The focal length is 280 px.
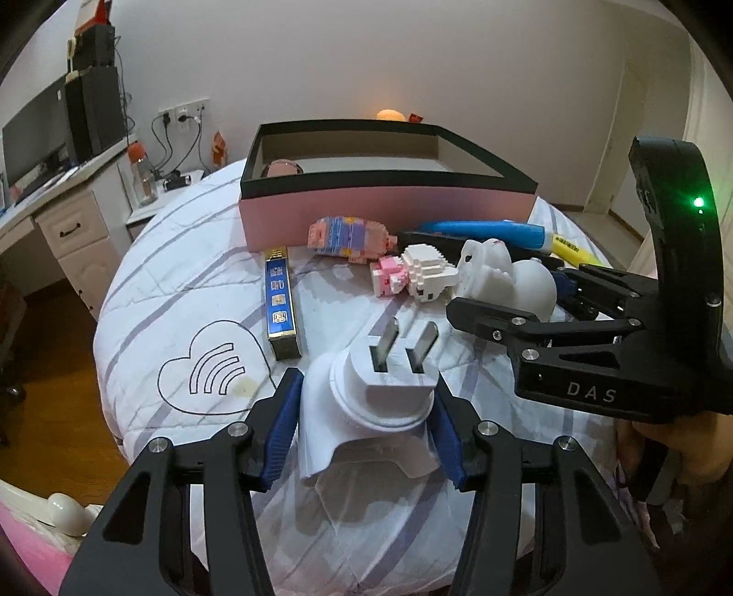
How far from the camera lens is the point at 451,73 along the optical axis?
1.103 meters

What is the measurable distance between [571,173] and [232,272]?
9.729ft

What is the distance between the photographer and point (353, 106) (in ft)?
3.735

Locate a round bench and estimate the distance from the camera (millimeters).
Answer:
(151,321), 149 millimeters

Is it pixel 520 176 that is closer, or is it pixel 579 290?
pixel 579 290

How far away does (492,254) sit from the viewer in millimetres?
147

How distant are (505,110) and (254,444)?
2053mm

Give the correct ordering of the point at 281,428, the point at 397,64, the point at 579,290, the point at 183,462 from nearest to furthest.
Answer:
the point at 183,462
the point at 281,428
the point at 579,290
the point at 397,64

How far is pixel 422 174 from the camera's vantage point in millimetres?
200

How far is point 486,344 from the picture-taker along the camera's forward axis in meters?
0.157

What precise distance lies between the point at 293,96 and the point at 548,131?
1.875 metres

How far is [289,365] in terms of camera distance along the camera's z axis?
5.54 inches

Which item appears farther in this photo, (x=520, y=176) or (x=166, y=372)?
(x=520, y=176)

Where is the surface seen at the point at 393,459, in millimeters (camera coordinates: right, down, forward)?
(13, 63, 100)

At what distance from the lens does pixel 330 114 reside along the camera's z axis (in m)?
1.134

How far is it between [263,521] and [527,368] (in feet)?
0.396

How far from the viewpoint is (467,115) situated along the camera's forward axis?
1326mm

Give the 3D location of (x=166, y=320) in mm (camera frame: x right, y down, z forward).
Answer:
(-124, 12, 151)
